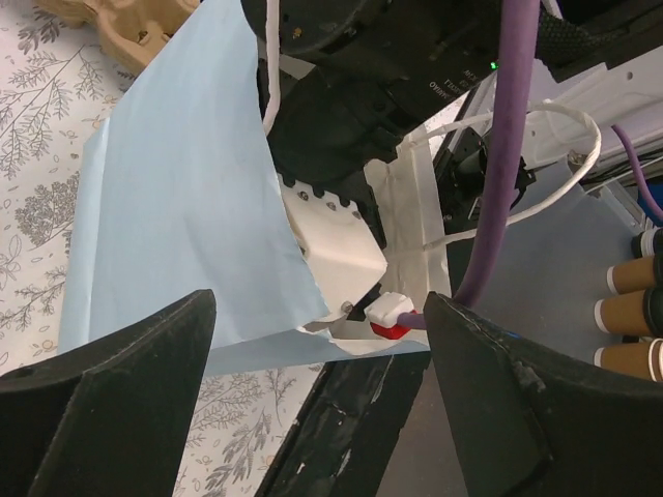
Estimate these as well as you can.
closest to lens, the spot at pixel [579, 41] or the spot at pixel [441, 194]: spot at pixel [579, 41]
the spot at pixel [365, 335] z-depth (meters): 0.201
the spot at pixel [640, 335] distance from lens (meters): 0.694
distance from camera to the spot at pixel [305, 156] (meters): 0.205
the spot at pixel [182, 478] distance from lens (meters): 0.378
Euclidean distance the spot at pixel [569, 409] to the spot at pixel [640, 335] (meters): 0.820
